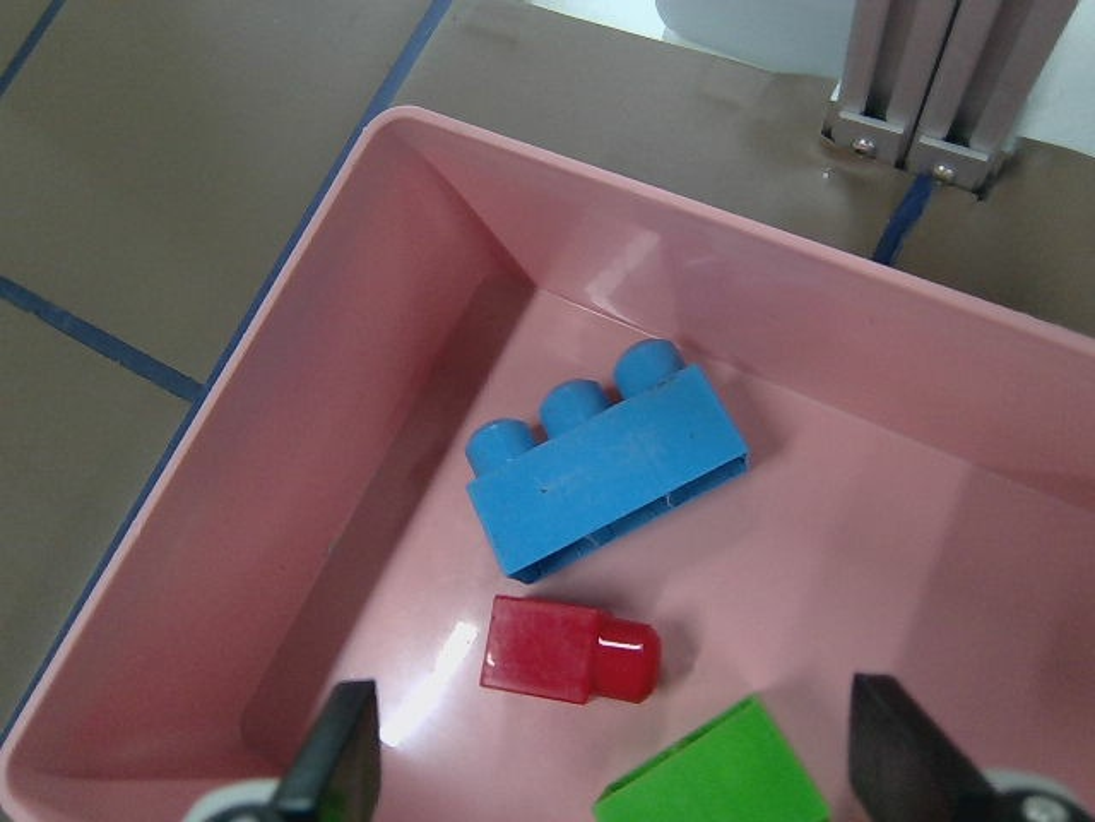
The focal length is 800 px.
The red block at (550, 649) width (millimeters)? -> 31 mm
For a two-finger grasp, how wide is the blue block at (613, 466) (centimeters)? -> 6.1 cm
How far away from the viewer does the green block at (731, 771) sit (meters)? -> 0.247 m
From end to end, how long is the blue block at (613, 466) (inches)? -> 3.7 in
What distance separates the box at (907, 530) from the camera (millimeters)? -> 285 mm
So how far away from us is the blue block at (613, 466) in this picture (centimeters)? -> 28.1 cm
